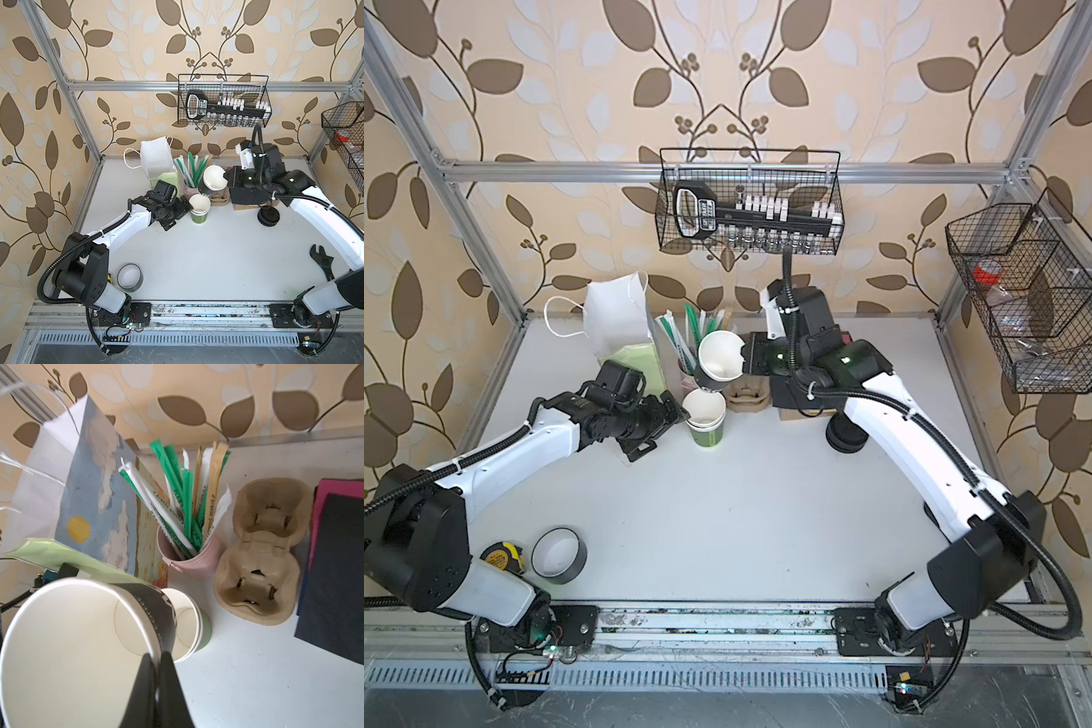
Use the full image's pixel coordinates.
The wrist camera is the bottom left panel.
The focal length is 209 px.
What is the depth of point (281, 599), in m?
0.272
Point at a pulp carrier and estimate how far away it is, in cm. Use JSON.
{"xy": [262, 558], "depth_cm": 30.7}
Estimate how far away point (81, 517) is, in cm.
25.5
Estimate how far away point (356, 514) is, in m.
0.277
